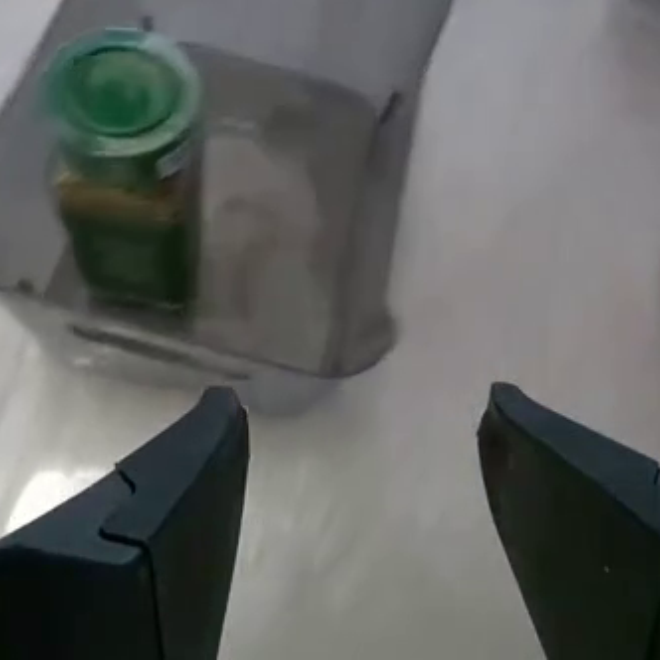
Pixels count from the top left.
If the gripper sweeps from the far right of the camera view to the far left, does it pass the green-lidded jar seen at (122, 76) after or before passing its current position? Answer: after
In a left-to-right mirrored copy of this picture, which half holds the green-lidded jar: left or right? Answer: right
